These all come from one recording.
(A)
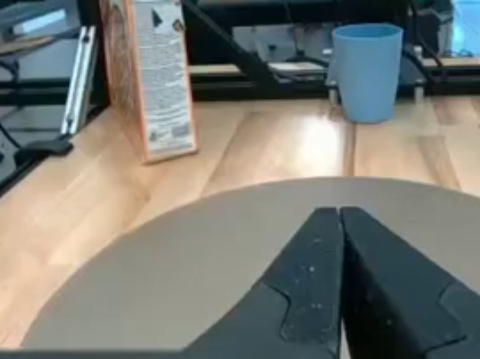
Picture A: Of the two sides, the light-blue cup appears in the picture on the right.
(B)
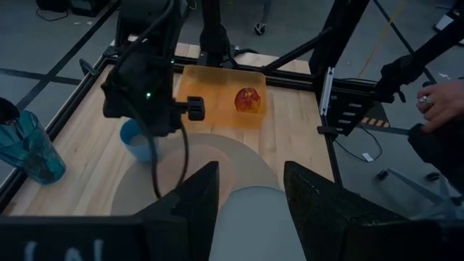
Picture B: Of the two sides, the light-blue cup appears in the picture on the left.
